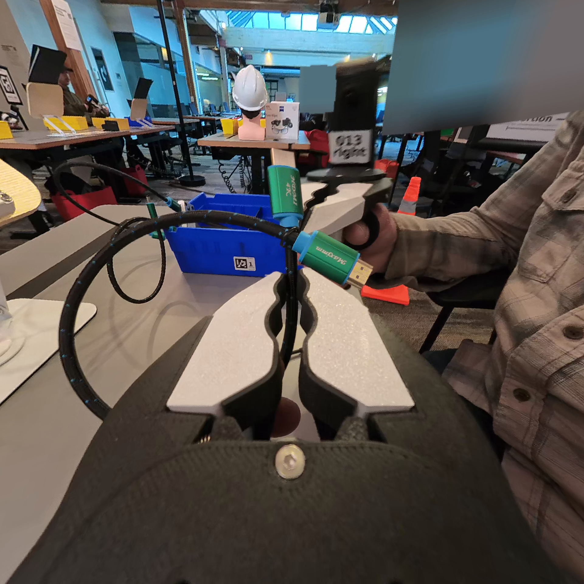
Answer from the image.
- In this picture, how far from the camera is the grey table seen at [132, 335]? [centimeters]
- Its depth is about 35.8 cm.
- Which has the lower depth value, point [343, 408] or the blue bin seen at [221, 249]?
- Point [343, 408], I think.
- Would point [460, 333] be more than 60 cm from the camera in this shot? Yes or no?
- Yes.
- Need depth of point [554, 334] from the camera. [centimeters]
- It's about 20.9 cm away.
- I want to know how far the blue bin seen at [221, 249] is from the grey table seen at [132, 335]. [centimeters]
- That's roughly 19.5 cm.
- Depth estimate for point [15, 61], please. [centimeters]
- Roughly 444.5 cm from the viewpoint.
